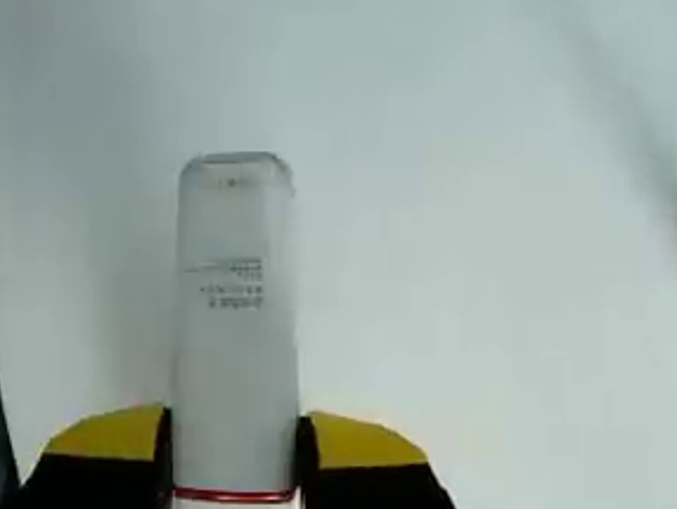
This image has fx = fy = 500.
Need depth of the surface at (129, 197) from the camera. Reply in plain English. Looks like 17.3 centimeters.
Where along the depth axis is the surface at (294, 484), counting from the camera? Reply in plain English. Looks like 10.1 centimeters.
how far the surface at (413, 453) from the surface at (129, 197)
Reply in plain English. Just about 13.6 centimeters.
